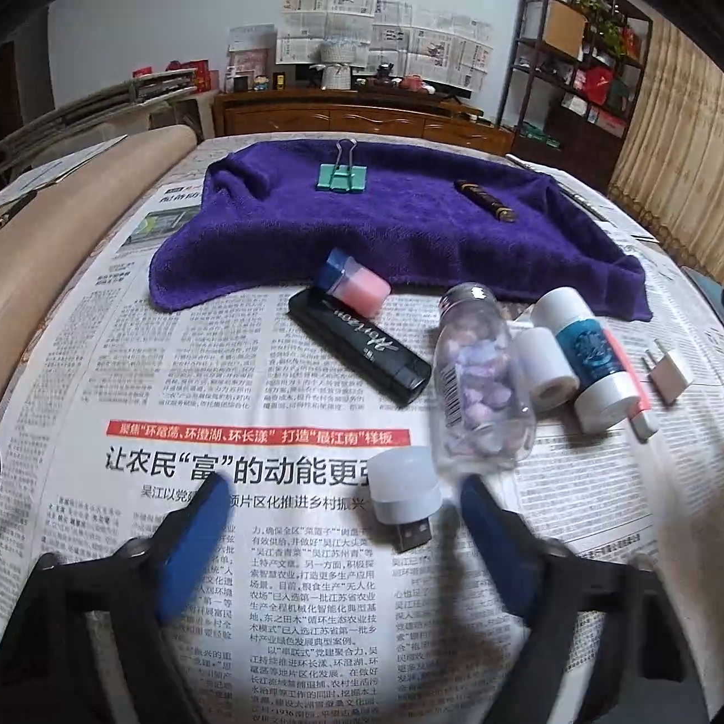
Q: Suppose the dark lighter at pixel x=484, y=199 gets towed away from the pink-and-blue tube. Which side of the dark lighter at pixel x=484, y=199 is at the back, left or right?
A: Left
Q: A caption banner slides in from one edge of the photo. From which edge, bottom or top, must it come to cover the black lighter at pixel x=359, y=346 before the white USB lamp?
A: Top
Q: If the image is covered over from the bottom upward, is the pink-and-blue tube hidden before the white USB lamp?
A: No
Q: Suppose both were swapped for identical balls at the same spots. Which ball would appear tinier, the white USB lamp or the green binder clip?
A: The green binder clip
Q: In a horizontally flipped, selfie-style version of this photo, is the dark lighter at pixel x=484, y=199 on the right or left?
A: Left
